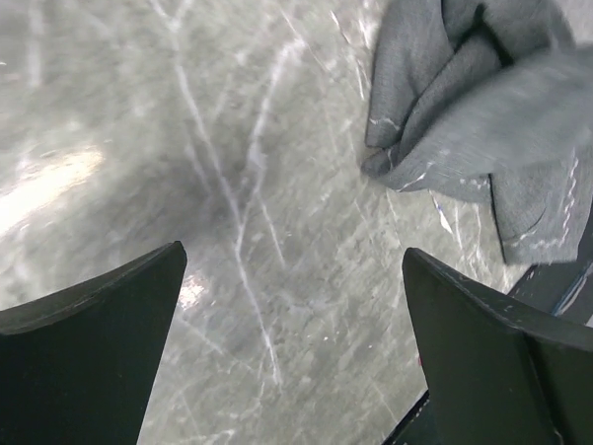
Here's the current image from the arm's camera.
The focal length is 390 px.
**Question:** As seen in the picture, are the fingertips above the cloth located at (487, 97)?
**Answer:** No.

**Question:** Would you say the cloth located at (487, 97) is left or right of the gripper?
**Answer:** Right.

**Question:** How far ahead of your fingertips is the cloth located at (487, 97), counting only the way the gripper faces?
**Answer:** 17.6 centimetres.

